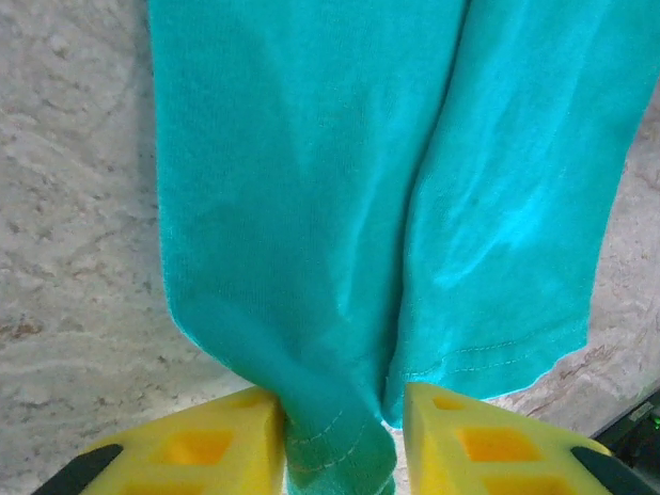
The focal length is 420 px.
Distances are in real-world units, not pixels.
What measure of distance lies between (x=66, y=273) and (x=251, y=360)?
0.038 m

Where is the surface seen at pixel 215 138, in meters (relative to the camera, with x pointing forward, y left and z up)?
(0.079, 0.022, 0.021)

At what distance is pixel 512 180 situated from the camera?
0.124 meters

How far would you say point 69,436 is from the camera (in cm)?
8.6

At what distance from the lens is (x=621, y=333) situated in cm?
26.6

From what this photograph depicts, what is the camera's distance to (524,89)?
117mm

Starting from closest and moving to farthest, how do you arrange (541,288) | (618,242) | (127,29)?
(127,29) < (541,288) < (618,242)

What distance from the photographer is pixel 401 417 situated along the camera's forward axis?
0.399 ft

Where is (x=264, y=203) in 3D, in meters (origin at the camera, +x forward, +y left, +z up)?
(0.089, 0.014, 0.009)

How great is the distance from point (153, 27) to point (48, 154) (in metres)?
0.027

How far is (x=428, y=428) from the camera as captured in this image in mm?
68

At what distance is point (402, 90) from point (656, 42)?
0.413 ft

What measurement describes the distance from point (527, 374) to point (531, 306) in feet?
0.087

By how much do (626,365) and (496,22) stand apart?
0.299 meters

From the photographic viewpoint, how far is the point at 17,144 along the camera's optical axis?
66 mm

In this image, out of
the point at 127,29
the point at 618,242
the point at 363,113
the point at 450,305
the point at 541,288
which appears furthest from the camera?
the point at 618,242

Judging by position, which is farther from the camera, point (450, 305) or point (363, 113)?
point (450, 305)

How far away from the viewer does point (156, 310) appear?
0.287 feet

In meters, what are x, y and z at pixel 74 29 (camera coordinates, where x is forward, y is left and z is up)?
(0.065, 0.040, 0.034)

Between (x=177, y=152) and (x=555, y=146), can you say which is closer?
(x=177, y=152)

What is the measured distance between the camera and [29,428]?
8.1 centimetres

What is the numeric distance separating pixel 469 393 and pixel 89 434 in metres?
0.109

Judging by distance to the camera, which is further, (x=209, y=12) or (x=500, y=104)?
(x=500, y=104)
